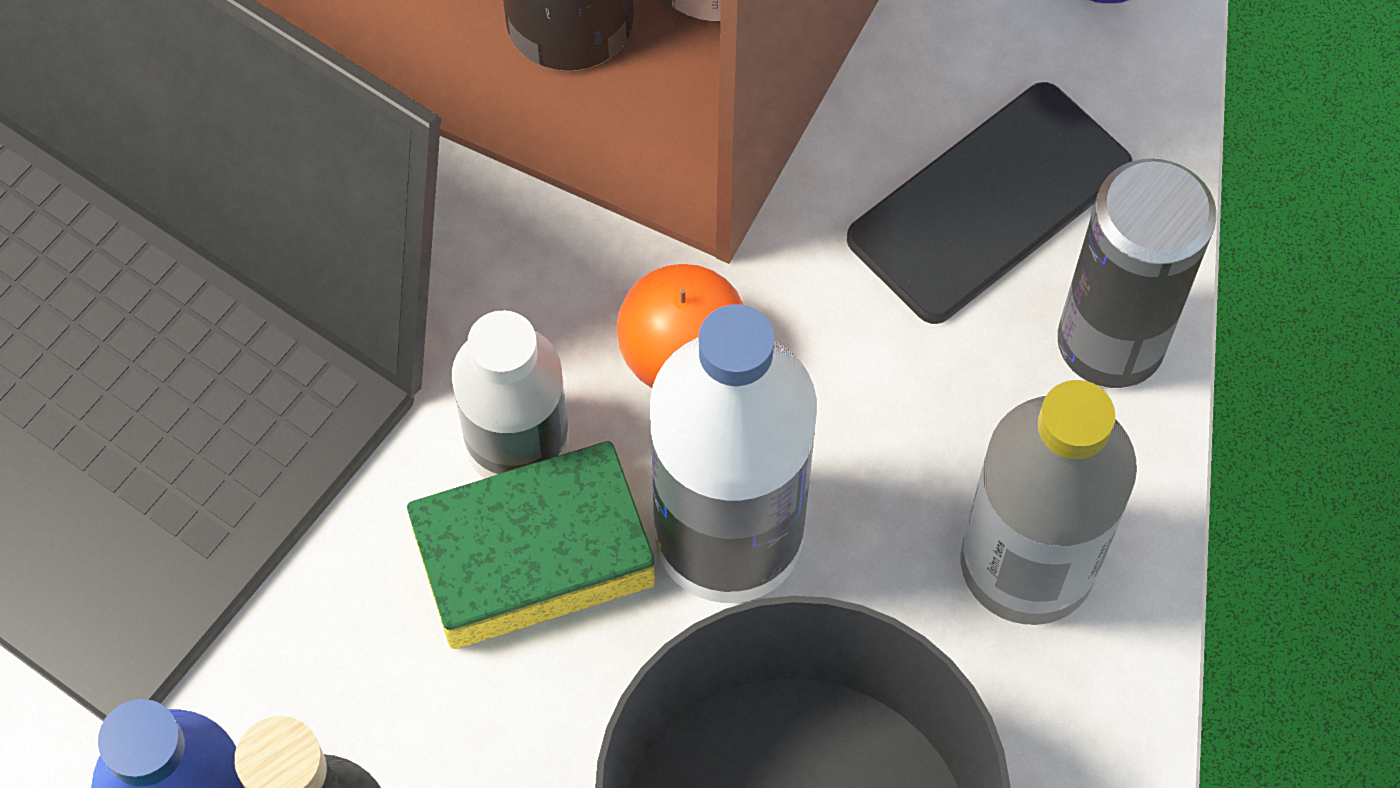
How far does the spot at (x=1087, y=74) lie from the point of view of this shot (centimetres)? Leave out the unit. 125.4
How far would I have to move to get from the can at (x=1135, y=271) to the sponge at (x=531, y=544) in a straight line (centimetres)? Leave out the unit. 29.7
Tell which is farther away: the bottle at (x=1048, y=504) or the phone at (x=987, y=202). phone
So how far away from us is the sponge at (x=531, y=544) in this picture (centimetres)? Leave out the unit. 110.5
